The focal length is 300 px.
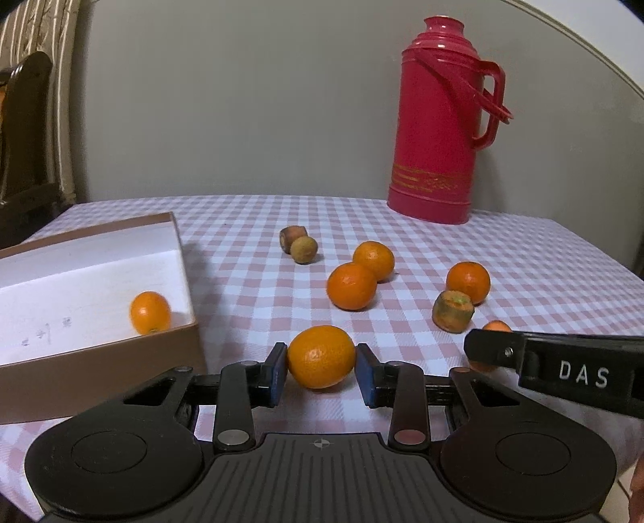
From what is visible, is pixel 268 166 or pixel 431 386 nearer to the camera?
pixel 431 386

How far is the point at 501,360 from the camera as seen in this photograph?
126 millimetres

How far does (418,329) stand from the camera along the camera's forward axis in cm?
21.3

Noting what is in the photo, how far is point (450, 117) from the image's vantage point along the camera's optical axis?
373mm

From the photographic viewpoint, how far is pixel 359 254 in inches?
10.38

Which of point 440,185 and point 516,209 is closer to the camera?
point 440,185

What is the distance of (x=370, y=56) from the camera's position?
1.467 feet

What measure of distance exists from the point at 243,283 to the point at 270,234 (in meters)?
0.12

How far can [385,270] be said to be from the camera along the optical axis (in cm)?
26.1

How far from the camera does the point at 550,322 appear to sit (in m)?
0.22

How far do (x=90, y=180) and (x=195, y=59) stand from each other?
1.193 feet

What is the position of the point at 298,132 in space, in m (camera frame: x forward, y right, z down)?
(0.515, -0.045, -0.271)

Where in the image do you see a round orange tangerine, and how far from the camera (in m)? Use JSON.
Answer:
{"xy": [320, 356], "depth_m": 0.136}

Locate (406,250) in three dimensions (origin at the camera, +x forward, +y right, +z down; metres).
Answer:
(0.344, 0.098, -0.032)

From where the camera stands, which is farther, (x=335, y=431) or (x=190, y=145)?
(x=190, y=145)

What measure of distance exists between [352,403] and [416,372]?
0.07 metres

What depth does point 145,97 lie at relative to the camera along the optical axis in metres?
0.45

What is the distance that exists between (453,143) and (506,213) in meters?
0.28
